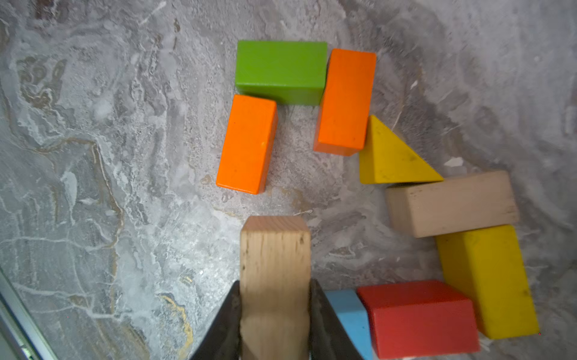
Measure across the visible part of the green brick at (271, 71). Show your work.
Physical size ≈ 5.9 cm
Edges: (236, 70), (326, 74)
Apparent size = √((326 − 236)² + (74 − 70)²) = 90 px
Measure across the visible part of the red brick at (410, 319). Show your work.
Physical size ≈ 6.1 cm
Edges: (369, 323), (475, 314)
Apparent size = √((475 − 369)² + (323 − 314)²) = 106 px
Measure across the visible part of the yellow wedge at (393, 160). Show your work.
Physical size ≈ 3.0 cm
Edges: (373, 183), (408, 145)
Apparent size = √((408 − 373)² + (183 − 145)²) = 52 px
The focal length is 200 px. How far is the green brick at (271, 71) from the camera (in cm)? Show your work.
Depth = focal length × physical size / apparent size = 200 × 5.9 / 90 = 13.1 cm
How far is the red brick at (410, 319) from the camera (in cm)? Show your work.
Depth = focal length × physical size / apparent size = 200 × 6.1 / 106 = 11.5 cm
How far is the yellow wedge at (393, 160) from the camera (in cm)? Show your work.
Depth = focal length × physical size / apparent size = 200 × 3.0 / 52 = 11.5 cm
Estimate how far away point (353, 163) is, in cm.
15.4
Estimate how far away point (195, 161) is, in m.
0.16
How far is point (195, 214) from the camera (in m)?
0.16
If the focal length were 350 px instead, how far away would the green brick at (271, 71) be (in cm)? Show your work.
Depth = focal length × physical size / apparent size = 350 × 5.9 / 90 = 22.9 cm
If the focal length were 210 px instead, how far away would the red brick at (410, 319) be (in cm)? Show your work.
Depth = focal length × physical size / apparent size = 210 × 6.1 / 106 = 12.1 cm
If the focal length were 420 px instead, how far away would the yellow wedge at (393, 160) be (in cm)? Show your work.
Depth = focal length × physical size / apparent size = 420 × 3.0 / 52 = 24.2 cm
